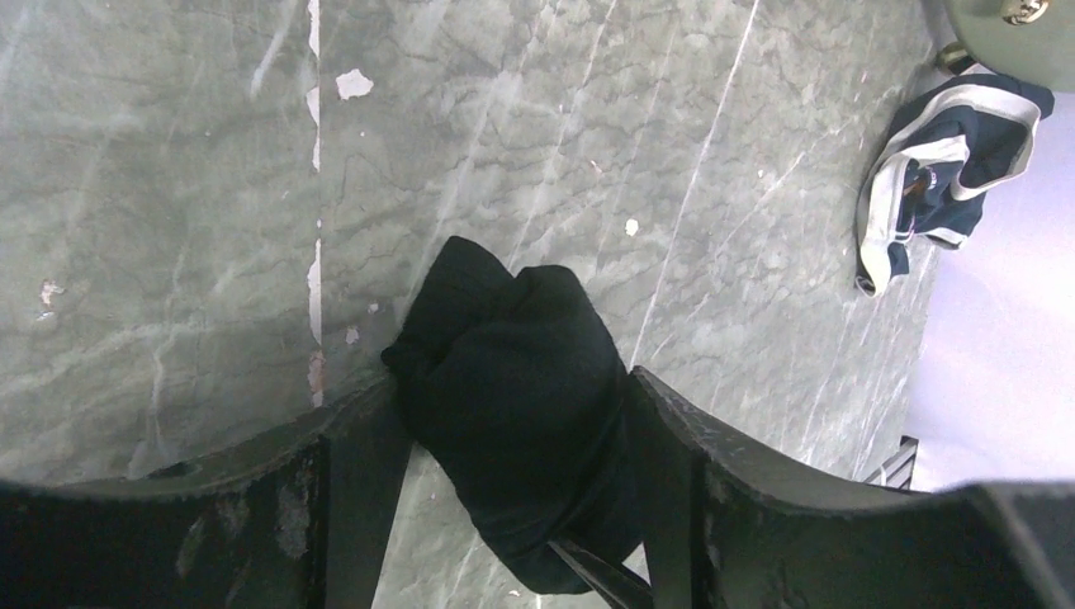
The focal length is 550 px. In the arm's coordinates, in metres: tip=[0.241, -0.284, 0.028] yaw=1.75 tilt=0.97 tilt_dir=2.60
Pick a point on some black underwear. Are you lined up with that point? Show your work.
Black underwear: pixel (520, 393)
Spot straight below the gripper: (513, 372)
Error right in the picture: about -0.004 m
Error up in the picture: about -0.003 m
Picture right, in the arm's axes = (cos(yaw), sin(yaw)) = (cos(1.75), sin(1.75)) = (-0.178, 0.984)
Picture up, in the arm's axes = (-sin(yaw), cos(yaw)) = (-0.984, -0.178)
Move = error right * picture right + error up * picture up = -0.004 * (-0.178, 0.984) + (-0.003) * (-0.984, -0.178) = (0.004, -0.003) m
Goal = tip + move = (0.241, -0.284) + (0.004, -0.003) = (0.245, -0.287) m
Length of the move = sqrt(0.004^2 + (-0.003)^2) = 0.005 m
Lined up (within 0.02 m)? 0.005 < 0.02, so yes
